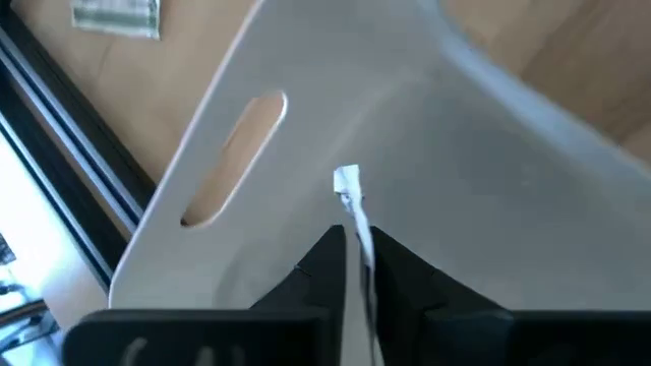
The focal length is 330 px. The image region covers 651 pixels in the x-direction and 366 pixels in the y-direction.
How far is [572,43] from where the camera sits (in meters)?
0.113

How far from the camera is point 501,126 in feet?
0.404

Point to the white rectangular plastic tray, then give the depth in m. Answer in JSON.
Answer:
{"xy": [478, 162], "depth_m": 0.127}

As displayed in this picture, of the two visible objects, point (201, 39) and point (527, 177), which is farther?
point (201, 39)

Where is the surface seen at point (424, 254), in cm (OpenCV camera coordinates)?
(4.1, 2.9, 14.0)

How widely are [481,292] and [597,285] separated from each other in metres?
0.038

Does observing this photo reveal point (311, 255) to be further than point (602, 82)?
No

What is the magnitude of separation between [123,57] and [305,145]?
0.147 meters

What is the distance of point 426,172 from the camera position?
13.6cm

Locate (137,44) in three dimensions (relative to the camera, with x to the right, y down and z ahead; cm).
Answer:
(-11.9, -8.9, 20.4)

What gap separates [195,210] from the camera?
0.196 meters

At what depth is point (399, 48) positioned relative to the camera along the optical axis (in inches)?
5.41

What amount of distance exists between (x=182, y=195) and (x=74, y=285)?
0.218 metres

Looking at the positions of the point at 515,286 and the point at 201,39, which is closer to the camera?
the point at 515,286

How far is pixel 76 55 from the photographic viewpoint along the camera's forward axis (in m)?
0.231

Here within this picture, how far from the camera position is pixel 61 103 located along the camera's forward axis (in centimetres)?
22.3

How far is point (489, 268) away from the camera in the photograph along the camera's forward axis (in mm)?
130

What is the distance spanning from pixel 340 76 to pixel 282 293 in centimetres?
11.2
